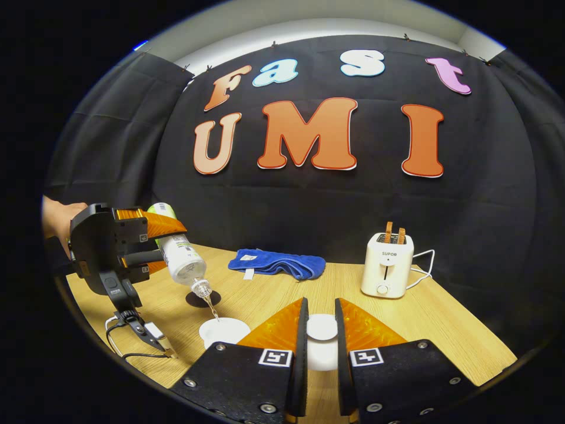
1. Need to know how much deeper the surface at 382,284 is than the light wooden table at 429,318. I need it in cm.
12.6
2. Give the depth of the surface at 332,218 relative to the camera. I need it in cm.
62.7
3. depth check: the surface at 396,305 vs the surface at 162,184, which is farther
surface at 162,184
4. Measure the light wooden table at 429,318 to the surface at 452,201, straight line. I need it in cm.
42.3
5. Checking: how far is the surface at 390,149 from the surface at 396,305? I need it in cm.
52.0
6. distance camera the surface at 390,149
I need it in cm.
49.2
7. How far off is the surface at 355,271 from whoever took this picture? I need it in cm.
58.5
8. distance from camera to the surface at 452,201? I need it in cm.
41.5
